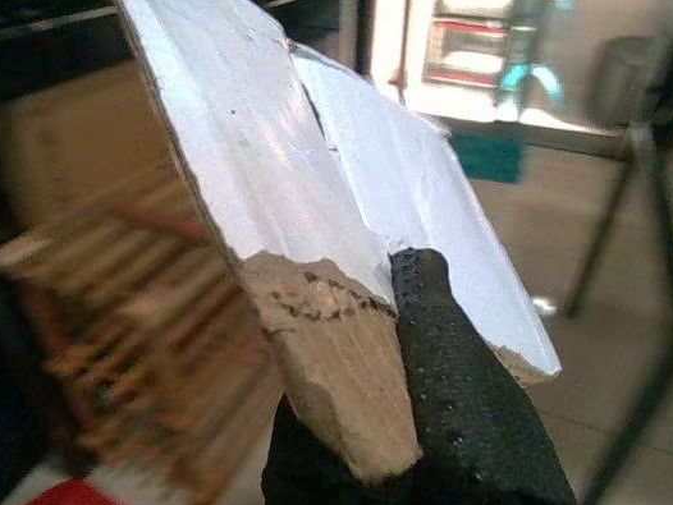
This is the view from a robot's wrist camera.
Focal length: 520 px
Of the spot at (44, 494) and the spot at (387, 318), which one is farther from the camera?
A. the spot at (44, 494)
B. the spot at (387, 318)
A
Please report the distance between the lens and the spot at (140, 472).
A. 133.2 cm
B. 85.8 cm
B
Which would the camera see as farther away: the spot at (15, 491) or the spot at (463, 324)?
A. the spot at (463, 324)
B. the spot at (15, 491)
B
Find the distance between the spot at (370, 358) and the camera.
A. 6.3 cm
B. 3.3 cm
A
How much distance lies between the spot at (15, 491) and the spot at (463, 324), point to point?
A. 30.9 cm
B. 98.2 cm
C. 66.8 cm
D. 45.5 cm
B
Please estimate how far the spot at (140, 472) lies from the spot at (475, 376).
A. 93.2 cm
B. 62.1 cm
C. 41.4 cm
A
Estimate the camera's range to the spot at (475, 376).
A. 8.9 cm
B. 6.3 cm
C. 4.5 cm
B
